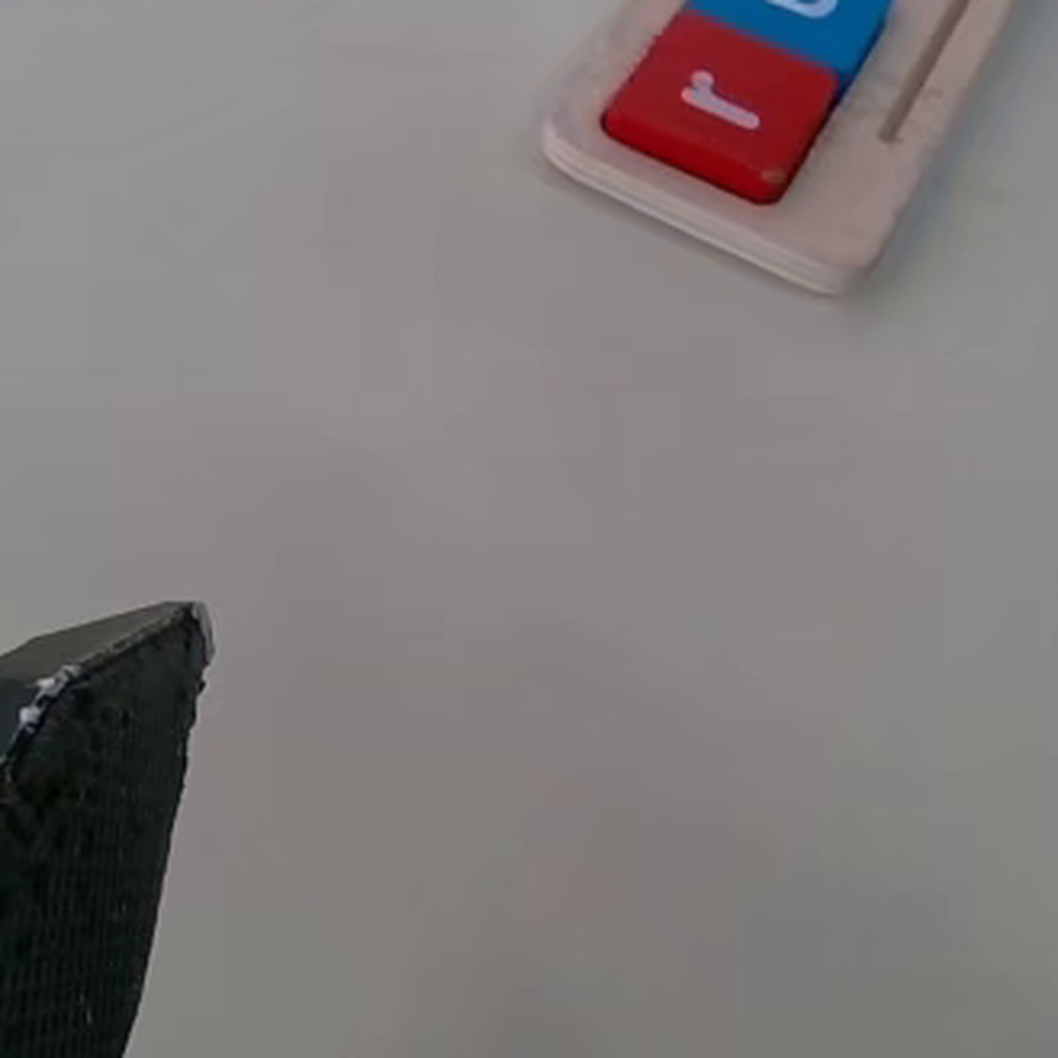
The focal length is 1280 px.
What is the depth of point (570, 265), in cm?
20.7
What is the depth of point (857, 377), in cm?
20.0
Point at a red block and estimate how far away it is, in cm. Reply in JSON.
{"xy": [718, 101], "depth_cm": 21.8}
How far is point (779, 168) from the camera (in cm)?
21.2
